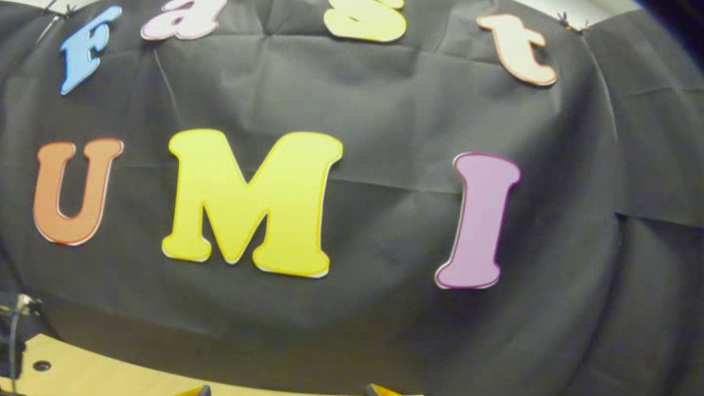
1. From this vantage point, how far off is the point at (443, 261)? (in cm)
about 58.0 cm
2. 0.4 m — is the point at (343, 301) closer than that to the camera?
no
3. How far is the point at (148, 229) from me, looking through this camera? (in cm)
about 54.8 cm
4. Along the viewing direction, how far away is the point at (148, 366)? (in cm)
about 52.9 cm
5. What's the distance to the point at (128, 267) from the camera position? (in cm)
about 52.9 cm
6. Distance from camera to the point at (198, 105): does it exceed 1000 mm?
no
